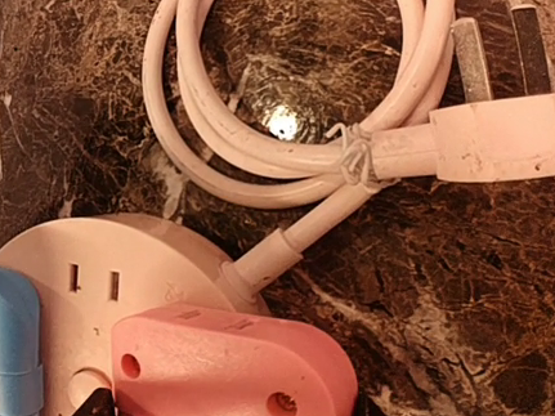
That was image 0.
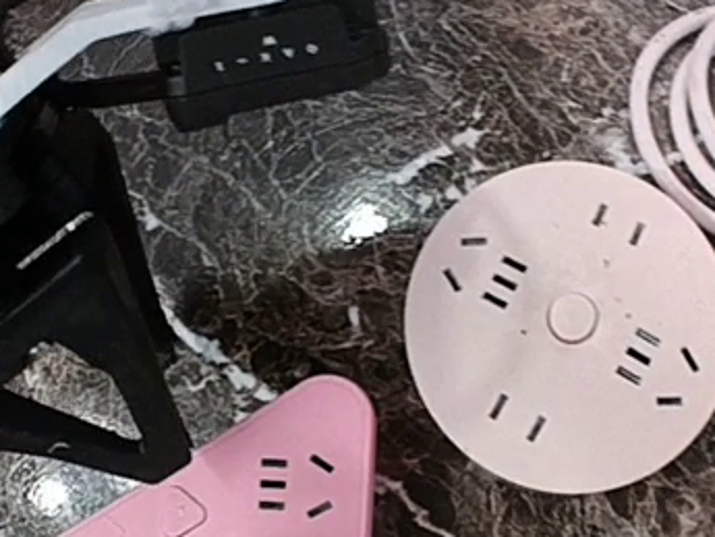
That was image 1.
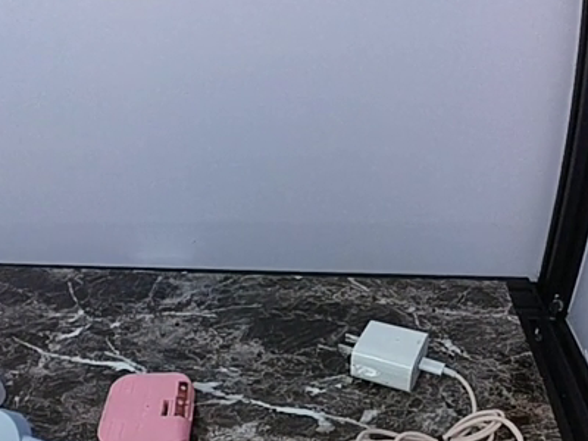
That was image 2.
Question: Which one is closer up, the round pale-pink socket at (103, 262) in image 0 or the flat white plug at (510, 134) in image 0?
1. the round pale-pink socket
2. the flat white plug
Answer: 2

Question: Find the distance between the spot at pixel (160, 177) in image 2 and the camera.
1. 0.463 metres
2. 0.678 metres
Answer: 1

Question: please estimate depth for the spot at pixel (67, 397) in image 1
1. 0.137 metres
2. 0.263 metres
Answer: 2

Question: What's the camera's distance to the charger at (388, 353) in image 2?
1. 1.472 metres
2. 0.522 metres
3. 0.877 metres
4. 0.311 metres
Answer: 4

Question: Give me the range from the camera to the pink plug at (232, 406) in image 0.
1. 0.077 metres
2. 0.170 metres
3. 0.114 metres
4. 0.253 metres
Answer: 1

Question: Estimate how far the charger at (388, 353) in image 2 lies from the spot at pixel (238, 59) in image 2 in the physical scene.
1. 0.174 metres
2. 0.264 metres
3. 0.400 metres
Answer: 2

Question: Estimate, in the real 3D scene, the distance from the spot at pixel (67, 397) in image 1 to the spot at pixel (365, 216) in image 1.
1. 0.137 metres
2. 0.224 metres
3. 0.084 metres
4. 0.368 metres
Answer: 1

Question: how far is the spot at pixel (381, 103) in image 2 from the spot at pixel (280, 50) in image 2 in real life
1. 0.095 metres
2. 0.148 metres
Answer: 1

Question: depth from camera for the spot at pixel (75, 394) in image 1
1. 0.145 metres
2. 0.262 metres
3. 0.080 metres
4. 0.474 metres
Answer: 2

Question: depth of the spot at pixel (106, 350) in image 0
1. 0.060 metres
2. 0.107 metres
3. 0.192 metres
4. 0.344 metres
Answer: 2

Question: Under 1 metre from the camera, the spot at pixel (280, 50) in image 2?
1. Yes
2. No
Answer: 1

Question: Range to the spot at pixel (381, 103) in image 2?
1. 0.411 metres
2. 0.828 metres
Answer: 1

